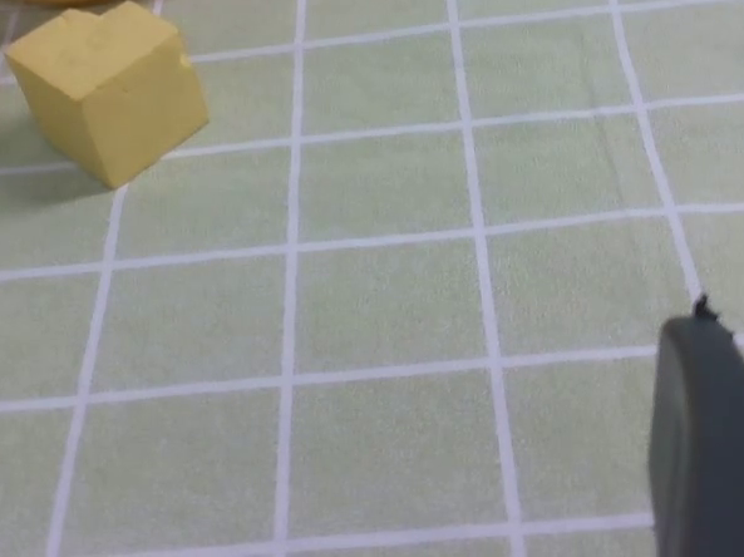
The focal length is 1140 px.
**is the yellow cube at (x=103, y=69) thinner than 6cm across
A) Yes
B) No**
A

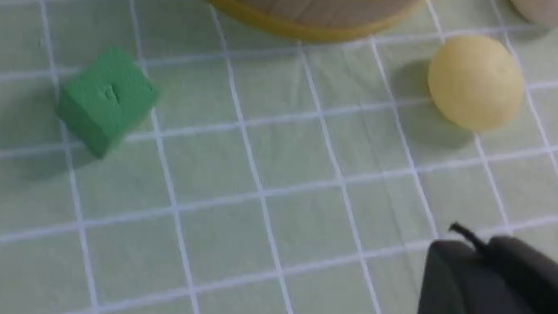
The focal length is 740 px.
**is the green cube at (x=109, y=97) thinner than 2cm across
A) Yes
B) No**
B

